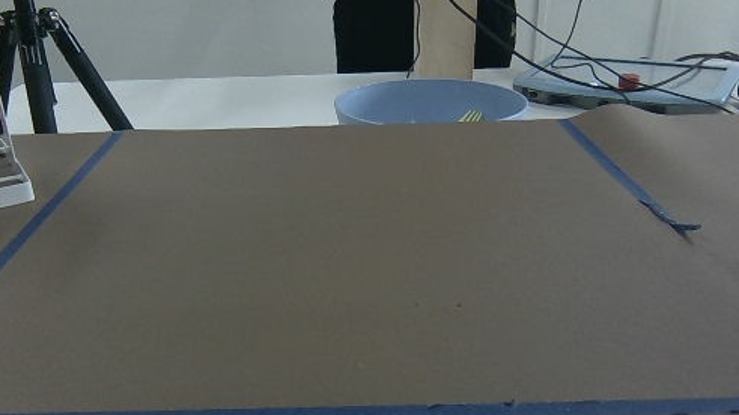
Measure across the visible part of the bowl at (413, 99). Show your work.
True span ≈ 19.8 cm
Edge pixels: (334, 103), (524, 97)
Apparent span = sqrt((524 - 334)^2 + (103 - 97)^2) = 190 px
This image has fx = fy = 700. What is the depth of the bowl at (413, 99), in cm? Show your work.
Distance from the camera = focal length * true span / apparent span = 700 * 19.8 / 190 = 72.9 cm
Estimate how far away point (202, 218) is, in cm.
45.9
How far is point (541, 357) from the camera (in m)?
0.312
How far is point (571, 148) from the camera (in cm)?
56.1
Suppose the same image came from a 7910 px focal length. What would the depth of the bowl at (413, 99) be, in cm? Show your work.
Distance from the camera = focal length * true span / apparent span = 7910 * 19.8 / 190 = 824.3 cm
